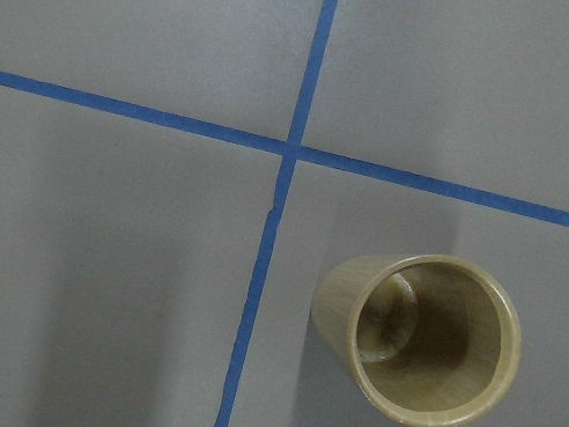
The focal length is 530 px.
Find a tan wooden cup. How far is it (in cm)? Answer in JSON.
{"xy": [423, 328], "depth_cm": 37.0}
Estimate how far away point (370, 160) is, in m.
0.381
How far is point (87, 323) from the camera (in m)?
0.384
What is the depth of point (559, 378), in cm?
37.8
